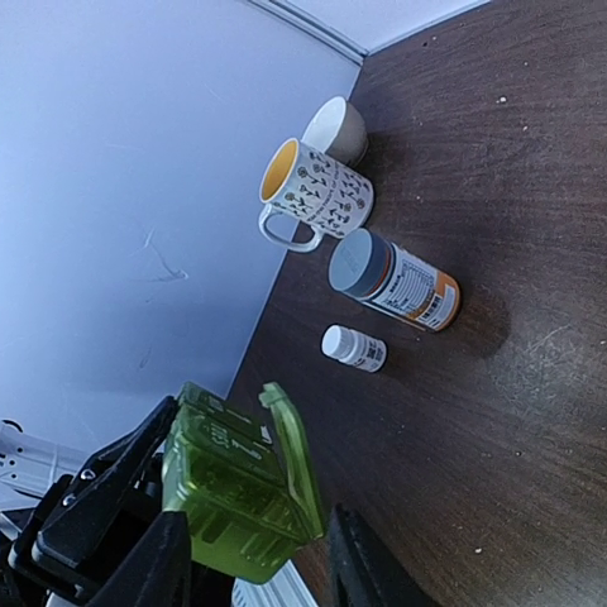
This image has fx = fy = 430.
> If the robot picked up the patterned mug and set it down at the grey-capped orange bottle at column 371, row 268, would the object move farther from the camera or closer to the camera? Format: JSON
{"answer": "closer"}
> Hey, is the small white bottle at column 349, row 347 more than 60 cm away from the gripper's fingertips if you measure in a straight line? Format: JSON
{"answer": false}
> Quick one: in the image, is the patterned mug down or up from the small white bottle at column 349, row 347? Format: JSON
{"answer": "up"}
